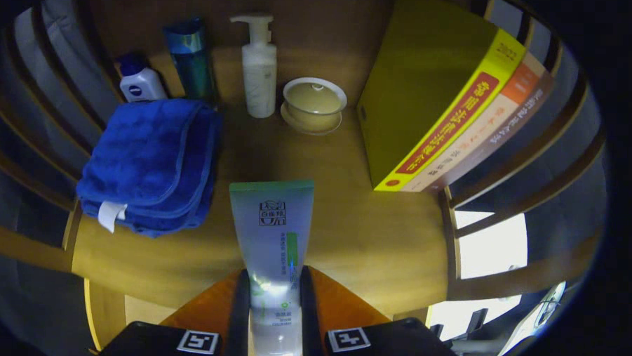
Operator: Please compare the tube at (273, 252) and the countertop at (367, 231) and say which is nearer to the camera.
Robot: The tube is the nearer one.
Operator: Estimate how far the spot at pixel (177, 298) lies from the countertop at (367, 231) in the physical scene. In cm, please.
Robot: 25.8 cm or so.
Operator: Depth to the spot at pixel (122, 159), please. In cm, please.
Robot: The camera is 19.2 cm from the spot at pixel (122, 159).
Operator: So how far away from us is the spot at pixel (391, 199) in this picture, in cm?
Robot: Roughly 31.6 cm from the viewpoint.
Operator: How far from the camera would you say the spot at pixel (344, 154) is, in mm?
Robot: It's roughly 341 mm from the lens.
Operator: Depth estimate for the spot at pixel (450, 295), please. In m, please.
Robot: The camera is 0.250 m from the spot at pixel (450, 295).
